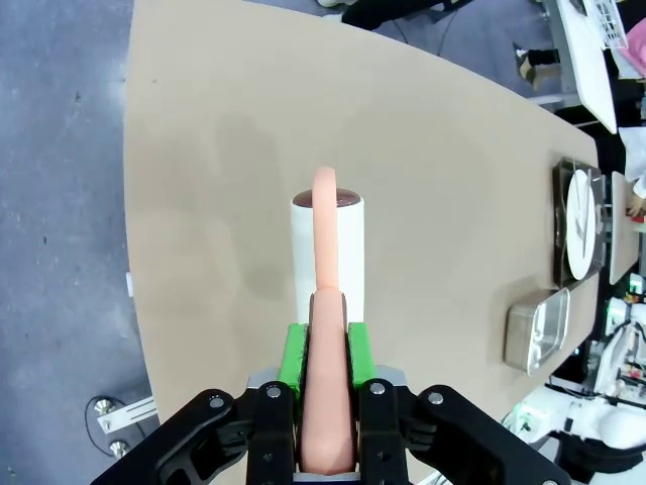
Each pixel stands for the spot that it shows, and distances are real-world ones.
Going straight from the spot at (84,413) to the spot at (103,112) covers 930 mm.
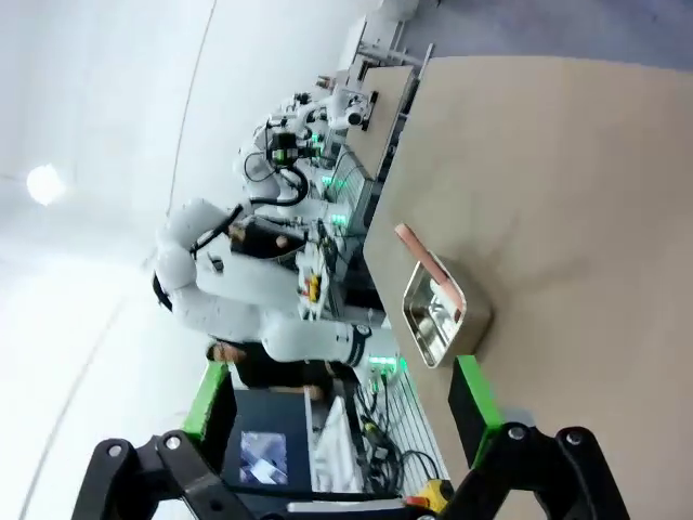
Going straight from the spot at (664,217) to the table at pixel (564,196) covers 151 mm.
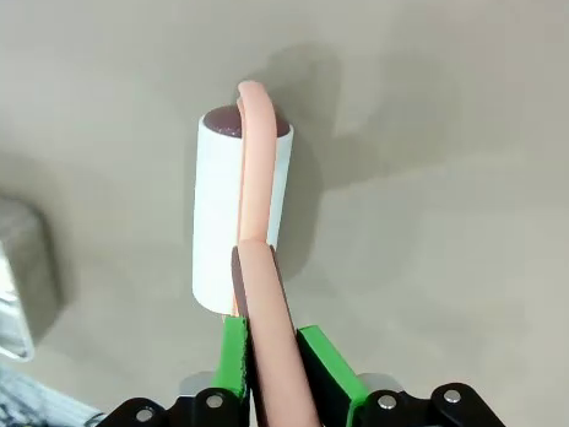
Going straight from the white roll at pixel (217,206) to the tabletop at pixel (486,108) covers 135 mm.
